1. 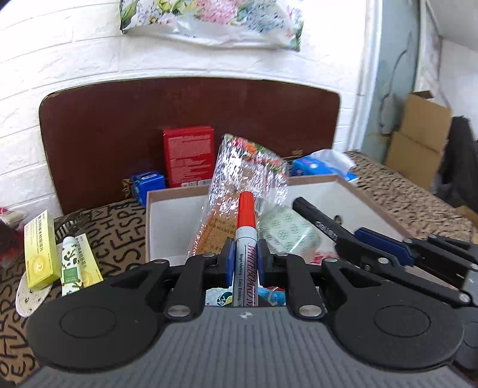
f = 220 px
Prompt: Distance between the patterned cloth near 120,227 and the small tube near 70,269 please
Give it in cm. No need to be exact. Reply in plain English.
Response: From the patterned cloth near 120,227 to the small tube near 70,269 it is 14 cm.

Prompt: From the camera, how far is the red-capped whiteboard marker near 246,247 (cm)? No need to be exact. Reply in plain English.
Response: Relative to the camera, the red-capped whiteboard marker near 246,247 sits at a depth of 13 cm.

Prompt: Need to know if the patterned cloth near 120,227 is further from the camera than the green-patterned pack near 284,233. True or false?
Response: true

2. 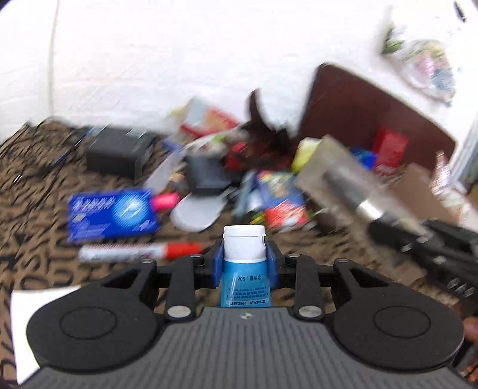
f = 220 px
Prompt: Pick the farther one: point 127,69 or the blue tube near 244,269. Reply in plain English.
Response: Between point 127,69 and the blue tube near 244,269, the more distant from the lens is point 127,69.

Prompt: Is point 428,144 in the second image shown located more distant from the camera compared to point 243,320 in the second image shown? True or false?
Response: true

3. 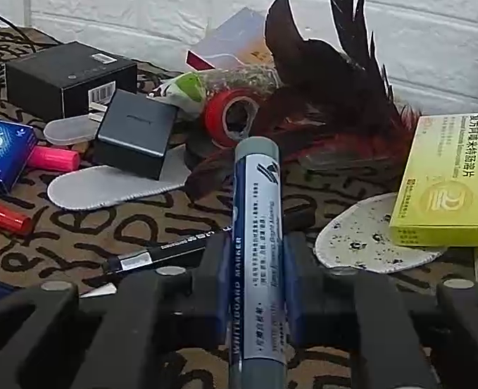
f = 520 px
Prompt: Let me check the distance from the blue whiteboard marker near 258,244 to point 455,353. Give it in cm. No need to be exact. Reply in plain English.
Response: The segment joining the blue whiteboard marker near 258,244 and point 455,353 has a length of 6 cm.

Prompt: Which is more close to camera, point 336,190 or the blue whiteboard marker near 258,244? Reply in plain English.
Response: Of point 336,190 and the blue whiteboard marker near 258,244, the camera is closer to the blue whiteboard marker near 258,244.

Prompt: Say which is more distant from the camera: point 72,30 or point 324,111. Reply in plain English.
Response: Of the pair point 72,30 and point 324,111, the one farther out is point 72,30.

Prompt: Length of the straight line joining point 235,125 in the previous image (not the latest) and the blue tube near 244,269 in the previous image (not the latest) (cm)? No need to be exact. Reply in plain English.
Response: The straight-line distance between point 235,125 in the previous image (not the latest) and the blue tube near 244,269 in the previous image (not the latest) is 43 cm.

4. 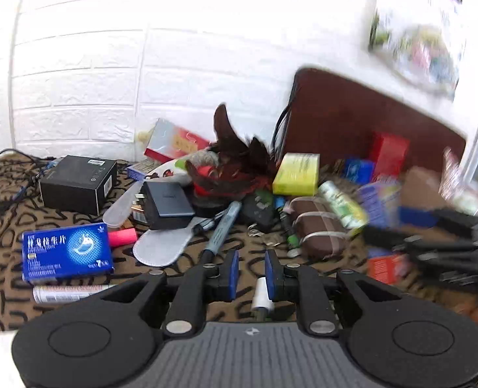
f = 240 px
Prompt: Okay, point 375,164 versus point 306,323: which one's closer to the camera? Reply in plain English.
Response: In the comparison between point 375,164 and point 306,323, the closer to the camera is point 306,323.

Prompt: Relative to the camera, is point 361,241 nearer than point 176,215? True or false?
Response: false

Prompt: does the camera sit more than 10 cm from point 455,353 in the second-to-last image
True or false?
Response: false

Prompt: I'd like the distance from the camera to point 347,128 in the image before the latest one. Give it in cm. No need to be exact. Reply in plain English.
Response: The camera is separated from point 347,128 in the image before the latest one by 37 cm.

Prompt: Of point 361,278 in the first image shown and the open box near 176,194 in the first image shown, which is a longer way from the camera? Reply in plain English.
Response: Between point 361,278 in the first image shown and the open box near 176,194 in the first image shown, the object deeper in the scene is the open box near 176,194 in the first image shown.

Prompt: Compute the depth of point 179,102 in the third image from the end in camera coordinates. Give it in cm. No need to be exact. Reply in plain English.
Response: The camera's distance to point 179,102 in the third image from the end comes out to 50 cm.

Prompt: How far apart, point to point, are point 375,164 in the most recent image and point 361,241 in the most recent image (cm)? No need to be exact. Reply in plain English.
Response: In the real scene, point 375,164 in the most recent image and point 361,241 in the most recent image are separated by 30 cm, point to point.

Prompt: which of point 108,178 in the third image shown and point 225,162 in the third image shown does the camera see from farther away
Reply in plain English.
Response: Out of point 108,178 in the third image shown and point 225,162 in the third image shown, the one further from the camera is point 108,178 in the third image shown.

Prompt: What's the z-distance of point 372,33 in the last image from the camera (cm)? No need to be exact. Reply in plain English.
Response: Along the camera's viewing axis, point 372,33 in the last image is 42 cm out.

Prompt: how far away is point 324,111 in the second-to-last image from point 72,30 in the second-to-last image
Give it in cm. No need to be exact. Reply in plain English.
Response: The segment joining point 72,30 in the second-to-last image and point 324,111 in the second-to-last image has a length of 46 cm.

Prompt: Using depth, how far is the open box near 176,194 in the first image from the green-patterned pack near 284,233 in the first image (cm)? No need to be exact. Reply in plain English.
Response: The vector from the open box near 176,194 in the first image to the green-patterned pack near 284,233 in the first image has a length of 14 cm.

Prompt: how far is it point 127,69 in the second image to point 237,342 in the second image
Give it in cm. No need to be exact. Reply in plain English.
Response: A straight line from point 127,69 in the second image to point 237,342 in the second image would be 58 cm long.

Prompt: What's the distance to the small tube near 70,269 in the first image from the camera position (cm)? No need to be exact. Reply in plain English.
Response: Looking through the camera, the small tube near 70,269 in the first image is about 21 cm away.

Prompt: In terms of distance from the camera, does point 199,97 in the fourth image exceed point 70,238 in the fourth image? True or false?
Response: true

